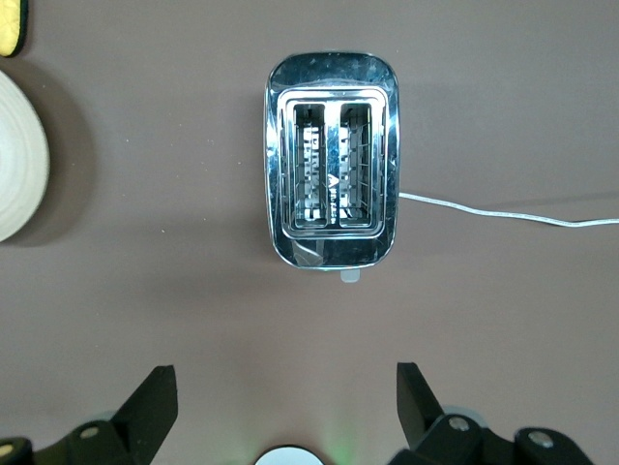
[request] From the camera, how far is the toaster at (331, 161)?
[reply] Roughly 0.424 m from the viewpoint.
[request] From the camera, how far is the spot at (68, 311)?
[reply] Roughly 0.654 m from the viewpoint.
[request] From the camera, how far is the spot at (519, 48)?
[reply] Roughly 0.567 m from the viewpoint.
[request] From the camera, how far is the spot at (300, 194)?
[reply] Roughly 0.455 m from the viewpoint.
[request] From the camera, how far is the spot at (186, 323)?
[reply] Roughly 0.656 m from the viewpoint.
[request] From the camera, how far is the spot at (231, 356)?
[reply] Roughly 0.668 m from the viewpoint.
